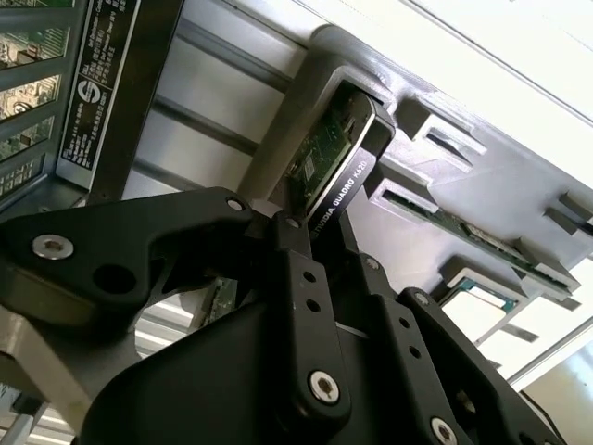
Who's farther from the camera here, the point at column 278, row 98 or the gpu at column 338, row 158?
The point at column 278, row 98.

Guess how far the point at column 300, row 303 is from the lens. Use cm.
7.9 cm.

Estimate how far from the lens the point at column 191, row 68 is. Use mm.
183 mm.

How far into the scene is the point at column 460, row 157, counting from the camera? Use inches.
6.9 in.

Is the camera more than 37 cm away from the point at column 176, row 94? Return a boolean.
False

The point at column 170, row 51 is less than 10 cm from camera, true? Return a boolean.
False

